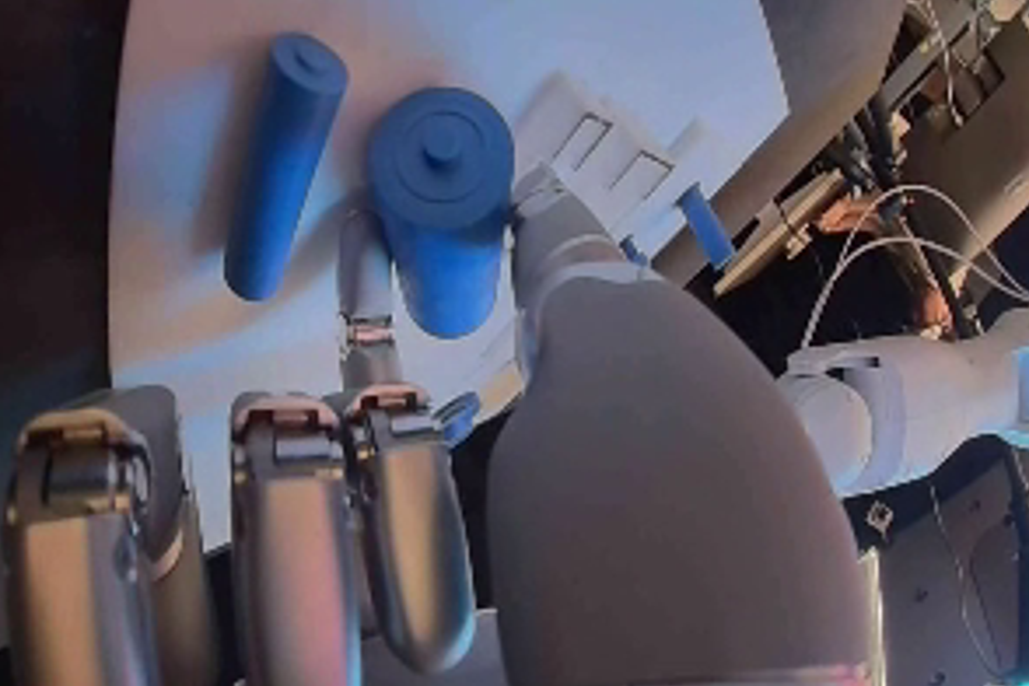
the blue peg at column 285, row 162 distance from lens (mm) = 78
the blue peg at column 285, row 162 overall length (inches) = 2
